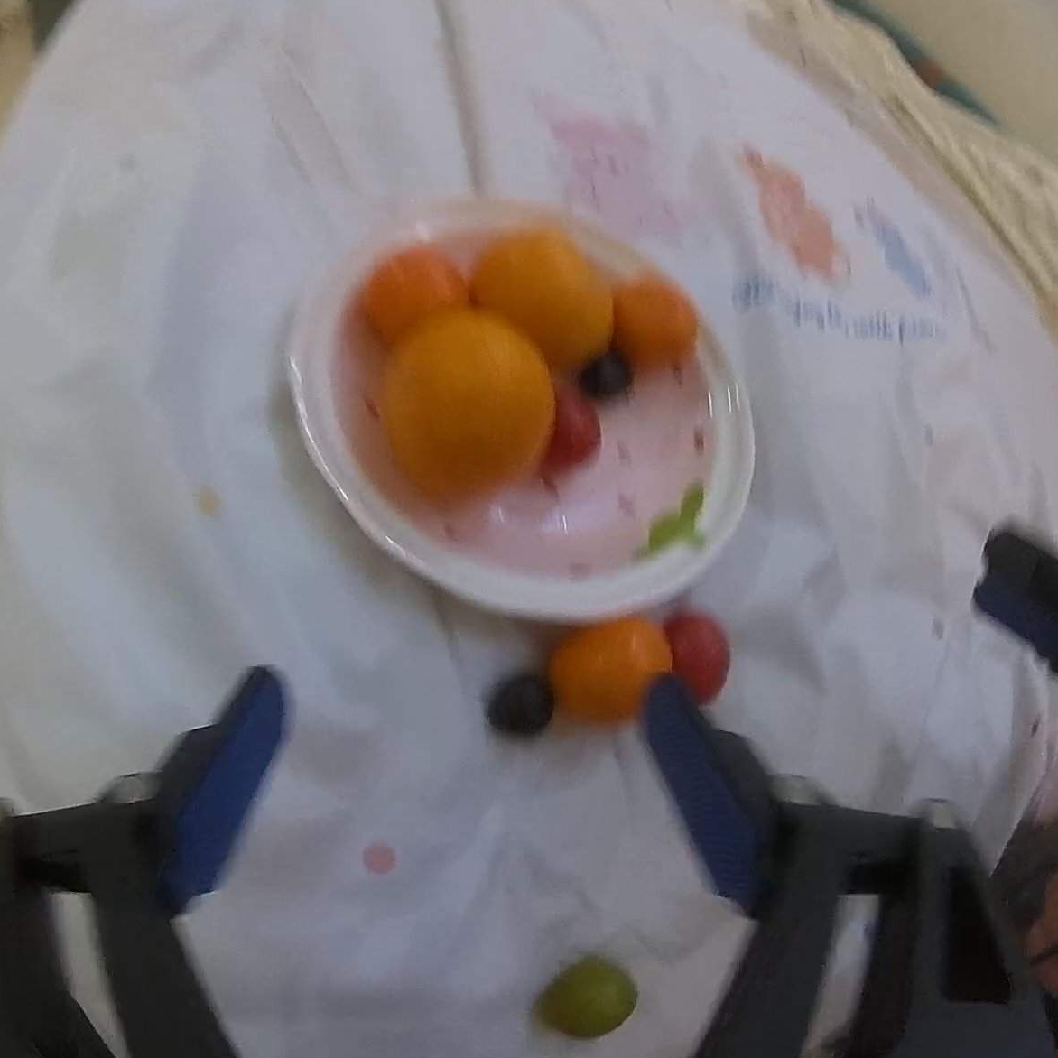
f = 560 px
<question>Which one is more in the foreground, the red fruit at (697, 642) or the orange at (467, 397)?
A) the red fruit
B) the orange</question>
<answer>B</answer>
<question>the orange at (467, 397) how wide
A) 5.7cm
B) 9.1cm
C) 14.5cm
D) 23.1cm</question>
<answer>A</answer>
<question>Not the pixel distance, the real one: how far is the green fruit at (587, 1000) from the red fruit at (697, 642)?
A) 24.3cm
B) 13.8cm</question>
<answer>B</answer>
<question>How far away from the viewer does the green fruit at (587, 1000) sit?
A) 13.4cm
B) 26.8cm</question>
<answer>A</answer>
